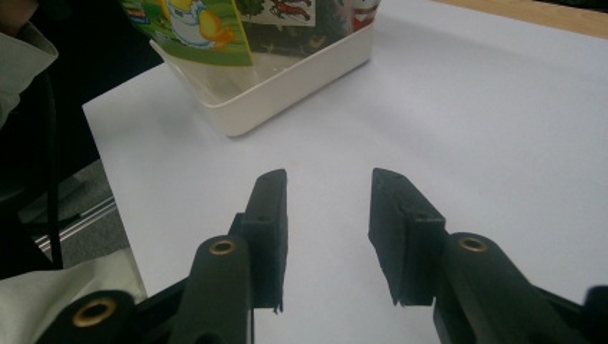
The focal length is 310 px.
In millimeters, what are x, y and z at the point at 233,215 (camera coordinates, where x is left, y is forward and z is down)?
(62, 279, 38)

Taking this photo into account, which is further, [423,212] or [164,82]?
[164,82]

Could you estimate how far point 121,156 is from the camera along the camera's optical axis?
0.37m

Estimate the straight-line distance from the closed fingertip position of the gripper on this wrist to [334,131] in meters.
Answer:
0.22

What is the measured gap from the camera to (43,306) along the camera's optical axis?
28.6 cm

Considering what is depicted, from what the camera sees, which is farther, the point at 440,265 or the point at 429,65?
the point at 429,65

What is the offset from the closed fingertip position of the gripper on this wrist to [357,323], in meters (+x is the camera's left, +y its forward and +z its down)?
(-0.027, 0.088, 0.089)

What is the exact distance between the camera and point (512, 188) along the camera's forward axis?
0.24 metres

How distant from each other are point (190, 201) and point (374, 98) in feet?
0.73

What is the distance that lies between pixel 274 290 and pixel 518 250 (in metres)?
0.20

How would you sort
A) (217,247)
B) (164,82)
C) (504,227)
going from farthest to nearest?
(164,82) → (504,227) → (217,247)

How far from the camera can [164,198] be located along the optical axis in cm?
31.1

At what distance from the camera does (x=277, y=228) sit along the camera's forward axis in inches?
2.92

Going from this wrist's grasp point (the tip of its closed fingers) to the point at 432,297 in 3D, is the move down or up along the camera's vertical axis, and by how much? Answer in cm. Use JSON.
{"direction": "down", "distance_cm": 2.3}

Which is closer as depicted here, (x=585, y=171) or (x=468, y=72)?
(x=585, y=171)

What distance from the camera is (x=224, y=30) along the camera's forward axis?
26.3cm

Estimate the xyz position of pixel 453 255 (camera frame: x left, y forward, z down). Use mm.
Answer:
(-32, 66, 18)

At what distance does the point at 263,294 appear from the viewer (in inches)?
2.99

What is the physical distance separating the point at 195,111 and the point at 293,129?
0.482 feet

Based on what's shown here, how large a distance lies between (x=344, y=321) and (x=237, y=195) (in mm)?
148

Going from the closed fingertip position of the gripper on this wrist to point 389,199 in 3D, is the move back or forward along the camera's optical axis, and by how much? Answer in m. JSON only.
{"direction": "back", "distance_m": 0.030}

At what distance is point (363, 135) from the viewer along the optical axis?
30.8cm

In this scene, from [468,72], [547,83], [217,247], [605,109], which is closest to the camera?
[217,247]

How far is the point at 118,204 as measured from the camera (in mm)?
321

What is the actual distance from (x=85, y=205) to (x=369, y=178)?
4.891 feet

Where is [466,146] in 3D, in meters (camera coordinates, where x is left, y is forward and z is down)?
(-0.145, 0.273, -0.023)

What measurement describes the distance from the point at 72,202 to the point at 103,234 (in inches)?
12.15
